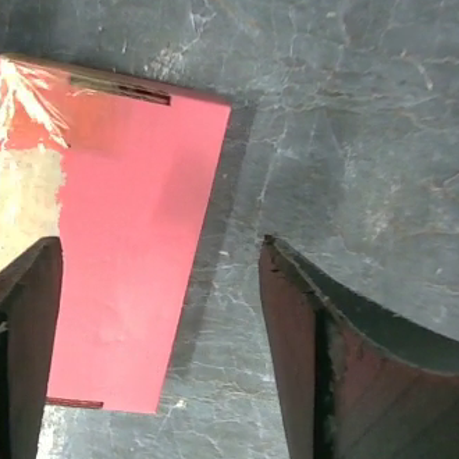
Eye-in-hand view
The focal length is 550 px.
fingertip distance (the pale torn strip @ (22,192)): 2.4 in
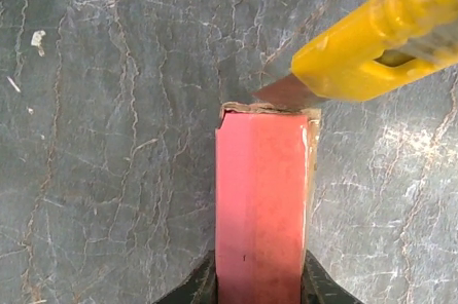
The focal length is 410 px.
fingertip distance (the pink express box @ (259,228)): 1.5 in
